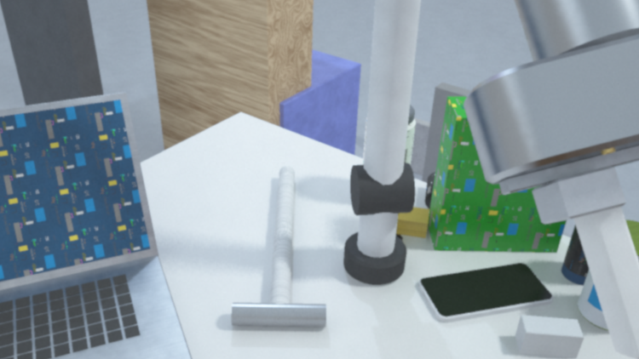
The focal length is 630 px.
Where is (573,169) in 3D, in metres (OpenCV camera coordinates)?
(0.103, -0.004, 0.256)

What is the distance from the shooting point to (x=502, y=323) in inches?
29.72

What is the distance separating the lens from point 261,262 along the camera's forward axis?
83.6 cm

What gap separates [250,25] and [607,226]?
1744mm

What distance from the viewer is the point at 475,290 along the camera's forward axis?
791 mm

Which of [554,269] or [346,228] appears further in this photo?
[346,228]

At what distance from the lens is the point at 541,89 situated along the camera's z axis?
0.239 m

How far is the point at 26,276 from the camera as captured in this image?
767 mm

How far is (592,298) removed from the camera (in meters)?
0.744

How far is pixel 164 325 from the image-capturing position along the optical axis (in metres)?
0.717

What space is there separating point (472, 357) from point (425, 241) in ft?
0.702

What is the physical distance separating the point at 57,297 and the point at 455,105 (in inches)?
21.32

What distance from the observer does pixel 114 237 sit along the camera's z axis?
805mm

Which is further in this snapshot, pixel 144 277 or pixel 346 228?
pixel 346 228

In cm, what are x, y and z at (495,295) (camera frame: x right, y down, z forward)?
(21.9, 14.5, 78.4)

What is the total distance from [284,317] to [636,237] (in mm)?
405
